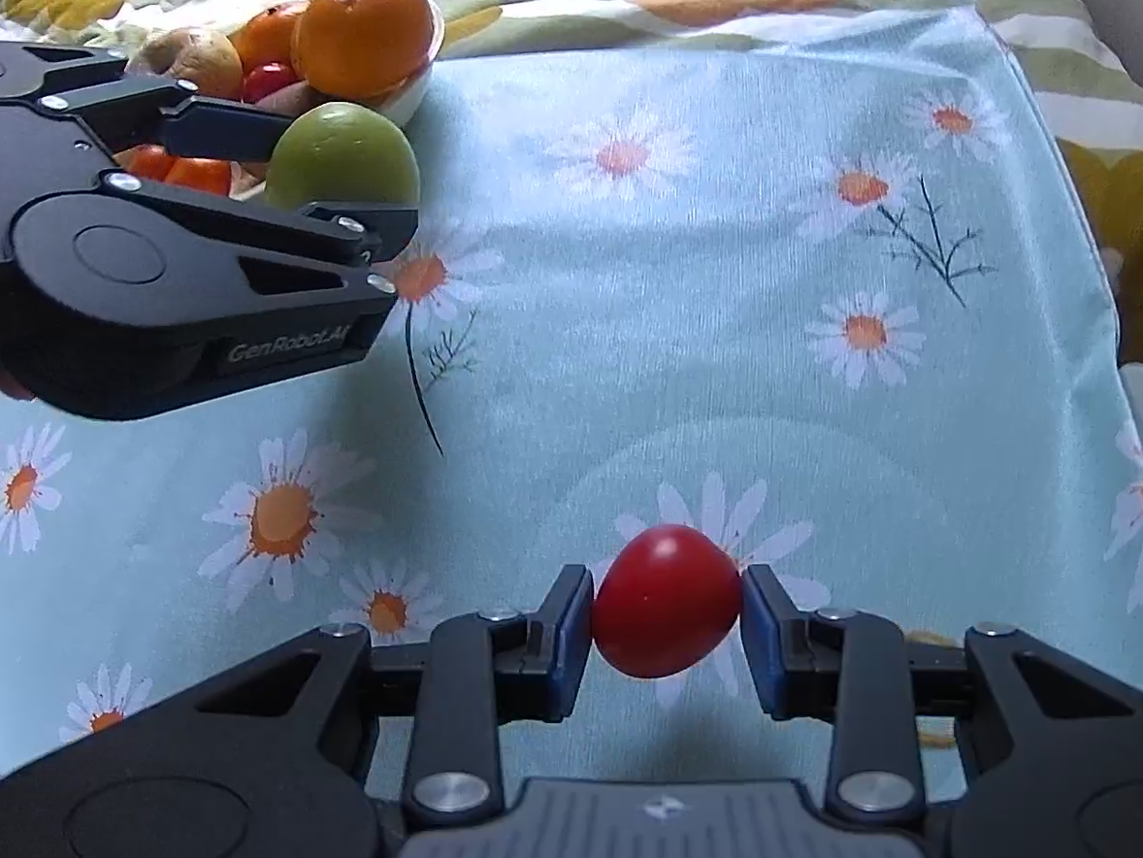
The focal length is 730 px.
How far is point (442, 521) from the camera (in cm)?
20.9
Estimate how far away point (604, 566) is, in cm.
19.9
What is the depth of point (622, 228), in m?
0.268
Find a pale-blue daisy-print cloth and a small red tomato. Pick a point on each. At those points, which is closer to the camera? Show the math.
Pale-blue daisy-print cloth: pixel (794, 302), depth ≈ 24.5 cm
Small red tomato: pixel (669, 600), depth ≈ 13.3 cm
Depths: 13.3 < 24.5
Closer: small red tomato
